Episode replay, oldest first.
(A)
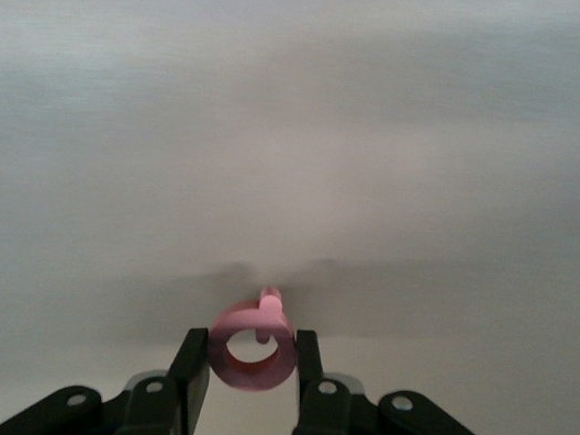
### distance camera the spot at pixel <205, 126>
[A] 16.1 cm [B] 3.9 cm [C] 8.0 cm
A

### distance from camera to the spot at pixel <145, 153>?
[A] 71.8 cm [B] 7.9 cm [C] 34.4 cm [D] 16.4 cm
D

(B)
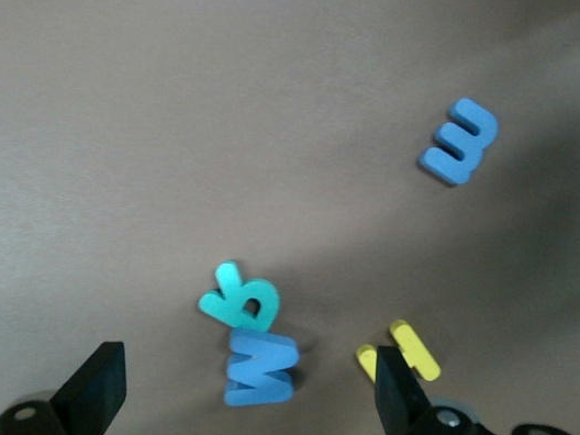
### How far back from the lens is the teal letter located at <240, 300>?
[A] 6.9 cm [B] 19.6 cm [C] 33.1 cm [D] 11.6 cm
B

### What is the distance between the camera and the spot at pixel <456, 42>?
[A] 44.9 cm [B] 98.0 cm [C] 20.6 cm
C

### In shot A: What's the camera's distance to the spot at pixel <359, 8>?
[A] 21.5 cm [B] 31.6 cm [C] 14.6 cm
C

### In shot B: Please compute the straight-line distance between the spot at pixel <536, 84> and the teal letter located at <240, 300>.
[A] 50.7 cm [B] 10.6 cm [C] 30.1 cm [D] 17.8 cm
D

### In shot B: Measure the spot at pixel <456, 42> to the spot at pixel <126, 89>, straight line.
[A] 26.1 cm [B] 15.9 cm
B

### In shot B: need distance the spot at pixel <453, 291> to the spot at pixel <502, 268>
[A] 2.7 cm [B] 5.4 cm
A

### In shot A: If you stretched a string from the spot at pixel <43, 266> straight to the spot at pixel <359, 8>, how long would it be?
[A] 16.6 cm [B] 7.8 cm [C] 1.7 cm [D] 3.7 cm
A

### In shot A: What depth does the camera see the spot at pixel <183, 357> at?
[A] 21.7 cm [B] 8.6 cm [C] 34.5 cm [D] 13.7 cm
D

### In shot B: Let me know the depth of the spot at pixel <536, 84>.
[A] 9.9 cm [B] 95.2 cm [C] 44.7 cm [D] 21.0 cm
D

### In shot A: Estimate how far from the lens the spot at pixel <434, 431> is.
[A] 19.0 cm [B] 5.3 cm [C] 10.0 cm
C

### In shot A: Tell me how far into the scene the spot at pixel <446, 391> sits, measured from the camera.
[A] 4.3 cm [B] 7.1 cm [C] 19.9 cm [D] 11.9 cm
C

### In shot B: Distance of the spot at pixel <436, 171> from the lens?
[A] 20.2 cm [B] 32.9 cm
A

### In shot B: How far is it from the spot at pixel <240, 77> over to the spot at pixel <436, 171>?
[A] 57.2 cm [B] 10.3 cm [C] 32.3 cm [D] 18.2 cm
B

